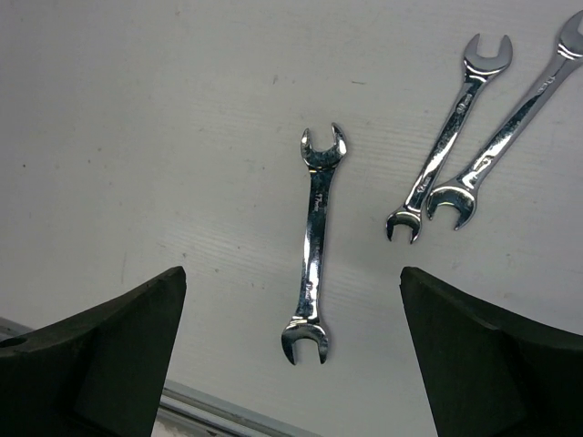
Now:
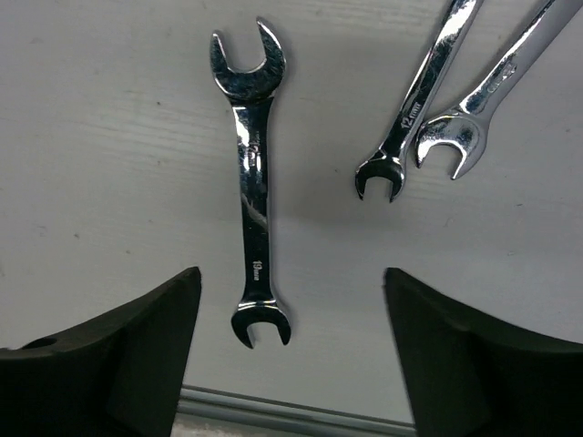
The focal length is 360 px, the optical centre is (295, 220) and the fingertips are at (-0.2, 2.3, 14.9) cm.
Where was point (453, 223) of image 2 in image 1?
[458, 266]
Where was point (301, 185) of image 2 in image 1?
[349, 228]
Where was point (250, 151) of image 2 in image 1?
[316, 200]
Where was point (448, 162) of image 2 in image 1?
[451, 218]
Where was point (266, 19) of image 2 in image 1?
[337, 124]
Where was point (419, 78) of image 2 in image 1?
[429, 162]
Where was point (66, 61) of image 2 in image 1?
[214, 140]
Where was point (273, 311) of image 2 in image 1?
[315, 329]
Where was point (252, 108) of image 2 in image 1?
[322, 173]
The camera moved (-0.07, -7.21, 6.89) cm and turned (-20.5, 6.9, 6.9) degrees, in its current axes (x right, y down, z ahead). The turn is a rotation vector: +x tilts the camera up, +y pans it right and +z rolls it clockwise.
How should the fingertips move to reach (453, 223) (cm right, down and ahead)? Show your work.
In image 1: (458, 266)
Lens distortion: small
Without the rotation = (458, 266) rotated by (20.5, -6.9, -6.9) degrees = (408, 119)
Disparity in y = 119 - 223 = -104 px
Pixels from centre = 119 - 220 = -101 px
Depth = (focal length · move down - pixels from centre · move ahead) / disparity = (360 · (-7.21) - (-101) · 6.89) / (-104) = (-2595.6 - (-695.89)) / (-104) = -1899.71 / (-104) = 18.3 cm
Right of the camera = (x - centre x) · depth / focal length = (453 - 295) · 18.3 / 360 = 8.0 cm
Down from the camera = (y - centre y) · depth / focal length = (223 - 220) · 18.3 / 360 = 0.2 cm
From the fingertips = (right, down, depth) - fingertips = (8.0, 0.2, 18.3) - (-0.2, 2.3, 14.9) = (8.2, -2.1, 3.4) cm
Is that point where the fingertips would close? no
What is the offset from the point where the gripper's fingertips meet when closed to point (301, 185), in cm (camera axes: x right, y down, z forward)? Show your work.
In image 1: (349, 228)
Lens distortion: small
Without the rotation = (349, 228) rotated by (20.5, -6.9, -6.9) degrees = (299, 91)
Disparity in y = 91 - 185 = -94 px
Pixels from centre = 91 - 220 = -129 px
Depth = (focal length · move down - pixels from centre · move ahead) / disparity = (360 · (-7.21) - (-129) · 6.89) / (-94) = (-2595.6 - (-888.81)) / (-94) = -1706.79 / (-94) = 18.2 cm
Right of the camera = (x - centre x) · depth / focal length = (301 - 295) · 18.2 / 360 = 0.3 cm
Down from the camera = (y - centre y) · depth / focal length = (185 - 220) · 18.2 / 360 = -1.8 cm
From the fingertips = (right, down, depth) - fingertips = (0.3, -1.8, 18.2) - (-0.2, 2.3, 14.9) = (0.5, -4.1, 3.3) cm
Is that point where the fingertips would close? no
